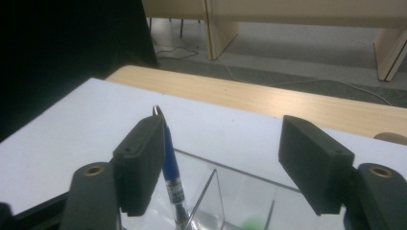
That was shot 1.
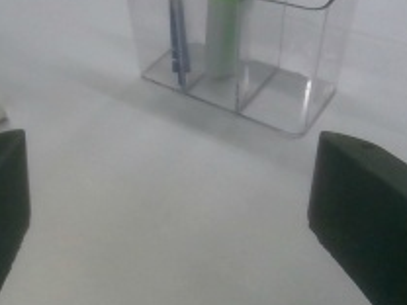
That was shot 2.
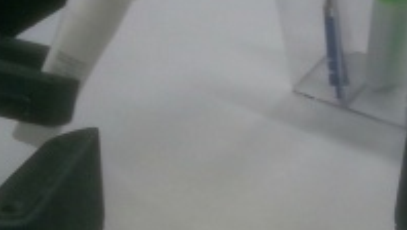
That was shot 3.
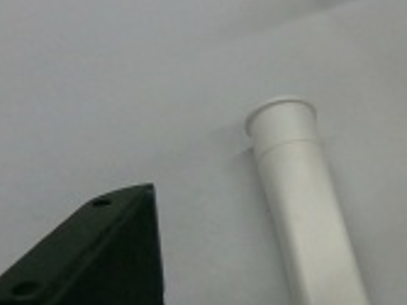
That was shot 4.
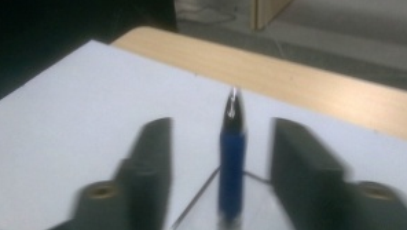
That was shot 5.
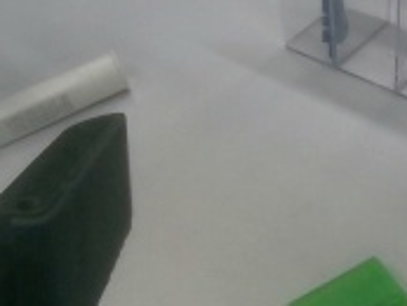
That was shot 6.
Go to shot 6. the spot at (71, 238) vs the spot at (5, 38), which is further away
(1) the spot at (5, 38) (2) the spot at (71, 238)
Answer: 1
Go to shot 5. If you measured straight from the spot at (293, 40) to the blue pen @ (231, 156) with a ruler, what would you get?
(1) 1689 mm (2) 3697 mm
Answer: 1
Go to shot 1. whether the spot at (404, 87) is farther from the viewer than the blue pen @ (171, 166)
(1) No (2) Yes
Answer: 2
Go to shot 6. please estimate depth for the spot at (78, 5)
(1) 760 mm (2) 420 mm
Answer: 2
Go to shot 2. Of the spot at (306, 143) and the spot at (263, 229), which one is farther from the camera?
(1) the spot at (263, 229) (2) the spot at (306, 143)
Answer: 2
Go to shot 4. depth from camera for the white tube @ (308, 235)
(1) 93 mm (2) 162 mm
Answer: 2
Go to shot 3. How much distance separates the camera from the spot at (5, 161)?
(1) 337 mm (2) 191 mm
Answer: 1
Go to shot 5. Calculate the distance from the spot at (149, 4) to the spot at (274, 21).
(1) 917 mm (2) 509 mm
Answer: 1
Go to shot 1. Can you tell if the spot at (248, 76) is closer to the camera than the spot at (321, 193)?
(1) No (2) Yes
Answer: 1
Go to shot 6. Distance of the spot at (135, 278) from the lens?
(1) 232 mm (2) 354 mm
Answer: 1
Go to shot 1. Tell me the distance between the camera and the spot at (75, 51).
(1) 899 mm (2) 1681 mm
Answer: 1
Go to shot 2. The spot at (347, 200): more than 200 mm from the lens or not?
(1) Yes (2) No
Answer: 2
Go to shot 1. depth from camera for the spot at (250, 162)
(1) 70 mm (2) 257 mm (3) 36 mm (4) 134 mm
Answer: 2
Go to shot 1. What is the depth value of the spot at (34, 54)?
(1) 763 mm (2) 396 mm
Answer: 1
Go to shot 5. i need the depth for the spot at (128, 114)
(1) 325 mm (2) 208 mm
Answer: 1
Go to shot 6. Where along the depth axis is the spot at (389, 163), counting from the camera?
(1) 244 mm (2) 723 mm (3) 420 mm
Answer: 1
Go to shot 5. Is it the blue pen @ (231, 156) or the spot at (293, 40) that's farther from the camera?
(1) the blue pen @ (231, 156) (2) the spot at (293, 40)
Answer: 2
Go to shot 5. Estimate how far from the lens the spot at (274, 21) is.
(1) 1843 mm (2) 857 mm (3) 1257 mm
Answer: 1
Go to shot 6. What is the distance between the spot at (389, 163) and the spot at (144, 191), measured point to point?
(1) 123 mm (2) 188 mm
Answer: 1
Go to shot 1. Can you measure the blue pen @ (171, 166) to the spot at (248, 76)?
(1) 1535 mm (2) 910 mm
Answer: 1
